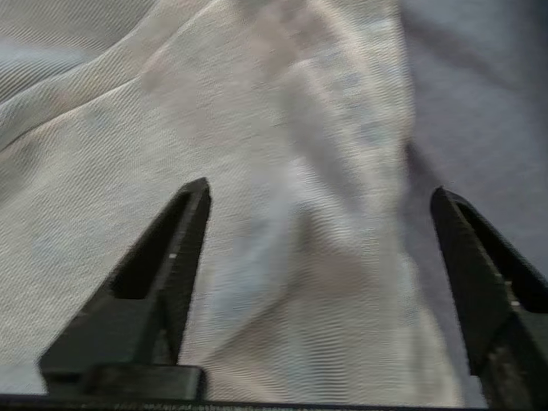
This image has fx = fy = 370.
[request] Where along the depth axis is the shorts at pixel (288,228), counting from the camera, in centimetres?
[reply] Roughly 15.3cm from the viewpoint.
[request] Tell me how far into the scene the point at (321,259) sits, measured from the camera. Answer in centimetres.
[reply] Close to 15.6cm.
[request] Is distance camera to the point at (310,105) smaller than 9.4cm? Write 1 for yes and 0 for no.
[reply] 0
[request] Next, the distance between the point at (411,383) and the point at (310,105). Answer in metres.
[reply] roughly 0.130m
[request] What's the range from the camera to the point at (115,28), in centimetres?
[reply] Roughly 18.3cm from the viewpoint.
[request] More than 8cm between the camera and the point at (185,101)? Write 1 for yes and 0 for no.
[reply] 1
